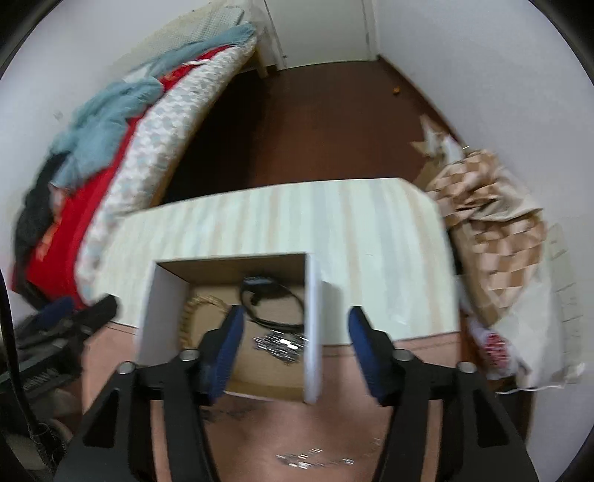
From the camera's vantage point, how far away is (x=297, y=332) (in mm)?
225

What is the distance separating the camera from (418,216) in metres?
0.25

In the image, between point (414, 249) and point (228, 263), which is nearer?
point (228, 263)

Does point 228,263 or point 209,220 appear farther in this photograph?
point 209,220

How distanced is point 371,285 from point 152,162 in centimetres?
58.3

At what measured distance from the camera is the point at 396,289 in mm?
225

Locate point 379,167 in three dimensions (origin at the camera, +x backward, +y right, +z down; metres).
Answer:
(-0.883, 0.355, -0.361)

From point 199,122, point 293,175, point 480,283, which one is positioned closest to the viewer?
point 480,283

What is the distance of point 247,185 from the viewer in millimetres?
980

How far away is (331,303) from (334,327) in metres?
0.03

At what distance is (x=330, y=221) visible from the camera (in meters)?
0.28

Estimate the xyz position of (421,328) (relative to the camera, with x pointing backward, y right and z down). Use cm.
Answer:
(-20.1, 12.9, 7.9)

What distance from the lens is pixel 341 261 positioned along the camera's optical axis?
254 millimetres

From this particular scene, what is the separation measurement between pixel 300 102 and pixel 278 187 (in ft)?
4.18

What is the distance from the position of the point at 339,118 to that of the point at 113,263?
48.02 inches

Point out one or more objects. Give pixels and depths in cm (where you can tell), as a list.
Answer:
- silver chain bracelet (280, 343)
- checked bag (494, 223)
- black band (271, 300)
- beige bead bracelet (189, 315)
- open white box (313, 326): 16.1 cm

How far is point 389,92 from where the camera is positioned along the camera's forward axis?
1159mm

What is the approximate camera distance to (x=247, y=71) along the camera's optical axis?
5.418 ft
